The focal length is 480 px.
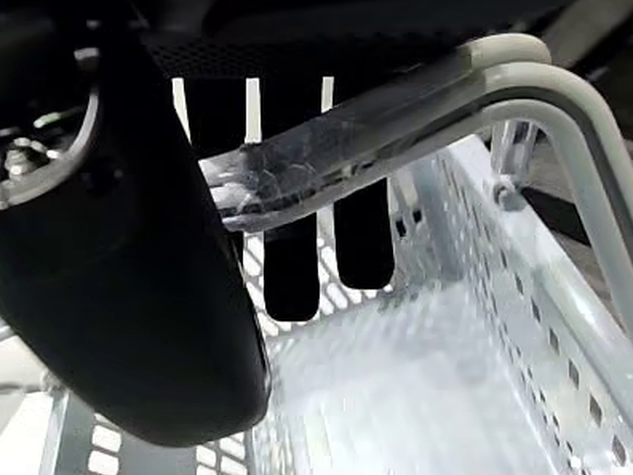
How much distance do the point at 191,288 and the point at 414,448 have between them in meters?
0.339

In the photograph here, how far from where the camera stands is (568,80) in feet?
0.296

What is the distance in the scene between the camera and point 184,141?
0.192 ft

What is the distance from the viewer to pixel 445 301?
421 millimetres

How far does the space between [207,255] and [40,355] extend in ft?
0.079

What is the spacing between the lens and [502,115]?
0.085m

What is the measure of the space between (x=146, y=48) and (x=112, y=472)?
0.309m

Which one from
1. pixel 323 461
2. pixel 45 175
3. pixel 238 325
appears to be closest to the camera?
pixel 45 175

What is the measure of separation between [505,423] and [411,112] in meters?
0.322

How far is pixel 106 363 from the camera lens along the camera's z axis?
5.9 cm

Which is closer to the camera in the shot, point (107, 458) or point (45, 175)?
point (45, 175)

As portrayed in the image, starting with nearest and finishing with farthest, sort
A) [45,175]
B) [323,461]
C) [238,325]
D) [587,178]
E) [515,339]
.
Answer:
[45,175], [238,325], [587,178], [515,339], [323,461]

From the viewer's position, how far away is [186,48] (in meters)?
0.064

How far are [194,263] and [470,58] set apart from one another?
5.3 centimetres

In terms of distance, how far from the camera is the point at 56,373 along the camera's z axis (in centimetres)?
5.9

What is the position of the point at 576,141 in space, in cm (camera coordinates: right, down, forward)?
(5.0, -1.9, 10.1)

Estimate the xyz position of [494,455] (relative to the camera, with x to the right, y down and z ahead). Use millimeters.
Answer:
(113, 141, 336)

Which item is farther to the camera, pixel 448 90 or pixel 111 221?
pixel 448 90

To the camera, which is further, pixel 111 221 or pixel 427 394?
pixel 427 394

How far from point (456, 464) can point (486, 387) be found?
0.193 feet

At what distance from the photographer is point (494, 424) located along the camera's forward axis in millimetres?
348

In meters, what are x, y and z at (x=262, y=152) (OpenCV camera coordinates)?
(-0.010, -0.015, 0.084)

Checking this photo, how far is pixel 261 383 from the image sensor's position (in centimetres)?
7.8
